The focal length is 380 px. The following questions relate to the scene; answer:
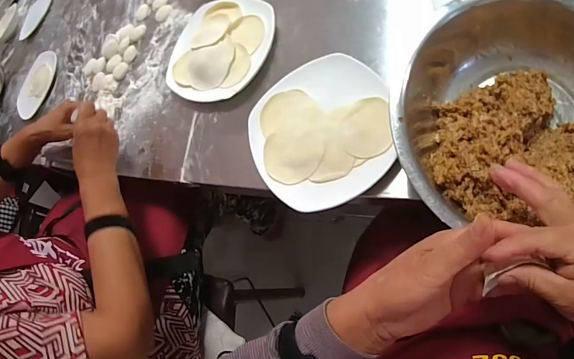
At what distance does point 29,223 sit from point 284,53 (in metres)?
0.939

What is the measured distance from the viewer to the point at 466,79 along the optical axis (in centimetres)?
38.7

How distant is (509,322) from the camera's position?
1.070ft

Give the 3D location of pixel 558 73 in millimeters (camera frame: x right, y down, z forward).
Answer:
(315, -123, 345)

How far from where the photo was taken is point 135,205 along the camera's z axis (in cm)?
59.6

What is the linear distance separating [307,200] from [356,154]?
2.98 inches

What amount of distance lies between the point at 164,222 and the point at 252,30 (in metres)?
0.323

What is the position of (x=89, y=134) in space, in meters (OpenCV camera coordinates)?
(-0.283, -0.058, 0.479)

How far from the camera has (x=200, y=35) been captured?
1.776ft

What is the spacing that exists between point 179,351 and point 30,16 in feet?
3.427

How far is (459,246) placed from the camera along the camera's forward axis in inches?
8.59

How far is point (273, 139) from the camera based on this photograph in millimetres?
460

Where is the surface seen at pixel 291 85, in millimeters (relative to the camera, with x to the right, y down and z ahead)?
(4, -118, 465)

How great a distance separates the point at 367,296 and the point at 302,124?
25.4 centimetres

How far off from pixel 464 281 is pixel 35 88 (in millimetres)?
935

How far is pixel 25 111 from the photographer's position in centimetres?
74.1

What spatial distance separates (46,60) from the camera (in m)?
0.749

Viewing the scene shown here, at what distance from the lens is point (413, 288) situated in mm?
228
